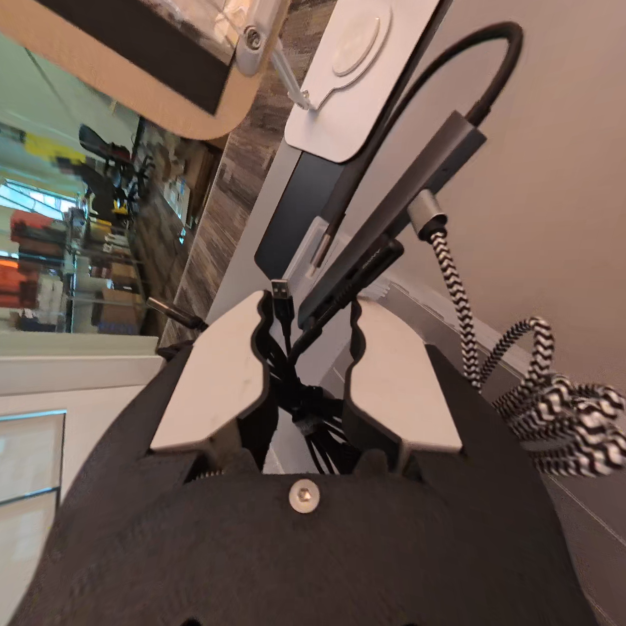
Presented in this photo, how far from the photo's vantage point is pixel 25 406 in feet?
7.539

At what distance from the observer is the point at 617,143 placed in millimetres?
149

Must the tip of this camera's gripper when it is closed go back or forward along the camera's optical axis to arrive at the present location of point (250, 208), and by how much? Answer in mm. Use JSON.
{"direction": "forward", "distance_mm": 1737}

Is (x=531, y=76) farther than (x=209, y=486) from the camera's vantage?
Yes

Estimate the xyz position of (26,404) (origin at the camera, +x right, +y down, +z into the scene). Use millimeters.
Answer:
(-2523, 805, 2311)

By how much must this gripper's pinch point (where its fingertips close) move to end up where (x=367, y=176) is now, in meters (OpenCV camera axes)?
(0.057, -0.131, 0.126)

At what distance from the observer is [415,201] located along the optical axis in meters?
0.086

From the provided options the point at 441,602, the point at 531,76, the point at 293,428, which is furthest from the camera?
the point at 293,428

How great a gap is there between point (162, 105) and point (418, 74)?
22.3 cm

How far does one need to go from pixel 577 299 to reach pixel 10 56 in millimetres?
7458

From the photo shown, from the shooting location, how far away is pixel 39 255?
320.6 centimetres

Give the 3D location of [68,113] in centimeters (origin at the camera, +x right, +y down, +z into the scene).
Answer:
(-438.4, -357.6, 471.8)

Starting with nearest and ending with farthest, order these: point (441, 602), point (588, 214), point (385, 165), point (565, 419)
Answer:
point (441, 602)
point (565, 419)
point (588, 214)
point (385, 165)

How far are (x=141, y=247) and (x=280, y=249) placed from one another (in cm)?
498.4

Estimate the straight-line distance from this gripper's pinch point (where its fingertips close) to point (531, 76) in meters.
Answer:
0.218

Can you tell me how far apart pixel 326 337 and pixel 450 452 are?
0.223m

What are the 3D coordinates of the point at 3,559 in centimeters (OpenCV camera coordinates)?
(-191.5, 152.4, 162.5)

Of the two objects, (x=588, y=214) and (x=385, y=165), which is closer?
(x=588, y=214)

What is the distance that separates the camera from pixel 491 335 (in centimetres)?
18.1

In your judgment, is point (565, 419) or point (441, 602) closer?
point (441, 602)

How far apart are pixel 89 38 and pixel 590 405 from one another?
0.307 m

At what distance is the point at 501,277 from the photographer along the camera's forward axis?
180 mm

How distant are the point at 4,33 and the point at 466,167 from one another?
315mm

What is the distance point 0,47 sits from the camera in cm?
399.5

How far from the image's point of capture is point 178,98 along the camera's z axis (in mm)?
191

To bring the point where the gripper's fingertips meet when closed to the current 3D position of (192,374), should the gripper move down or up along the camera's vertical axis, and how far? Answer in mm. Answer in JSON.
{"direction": "down", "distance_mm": 28}

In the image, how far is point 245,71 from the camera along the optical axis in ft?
0.616
